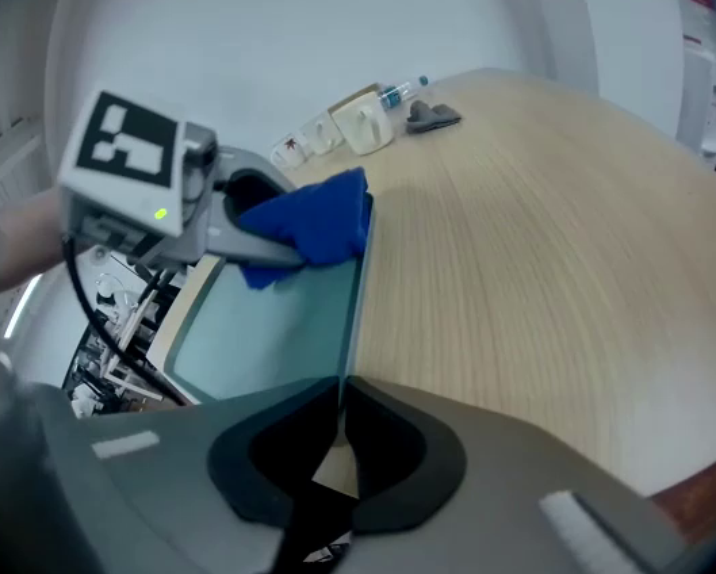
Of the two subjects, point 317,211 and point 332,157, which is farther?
point 332,157

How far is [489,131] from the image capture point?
0.643ft

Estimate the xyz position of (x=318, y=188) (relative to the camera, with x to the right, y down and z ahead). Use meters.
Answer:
(-0.032, -0.081, 0.155)

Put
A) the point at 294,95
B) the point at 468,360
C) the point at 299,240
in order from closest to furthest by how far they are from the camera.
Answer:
the point at 468,360
the point at 299,240
the point at 294,95

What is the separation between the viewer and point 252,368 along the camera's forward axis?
0.477 ft

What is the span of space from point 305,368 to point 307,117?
99.6 centimetres

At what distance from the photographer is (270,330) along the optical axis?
0.16 metres

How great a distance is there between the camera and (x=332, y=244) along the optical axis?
0.541ft

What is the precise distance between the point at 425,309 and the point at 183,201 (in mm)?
169

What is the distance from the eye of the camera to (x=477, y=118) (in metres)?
0.23

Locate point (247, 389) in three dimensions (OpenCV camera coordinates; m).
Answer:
(-0.087, 0.082, 0.139)

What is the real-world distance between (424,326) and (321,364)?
7.3cm

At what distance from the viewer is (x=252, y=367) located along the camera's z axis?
0.479 feet

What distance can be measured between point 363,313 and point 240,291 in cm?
14.9

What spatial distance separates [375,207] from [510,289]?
15.6cm

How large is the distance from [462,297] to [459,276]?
1.5 cm

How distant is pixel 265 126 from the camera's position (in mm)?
745

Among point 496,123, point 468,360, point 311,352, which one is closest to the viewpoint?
point 468,360

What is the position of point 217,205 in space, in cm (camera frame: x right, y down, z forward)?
(-10.2, -5.9, 12.3)

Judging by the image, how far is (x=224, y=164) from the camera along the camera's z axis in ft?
0.42

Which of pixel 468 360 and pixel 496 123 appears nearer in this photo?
pixel 468 360

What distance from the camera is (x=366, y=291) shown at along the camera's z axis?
0.15 m
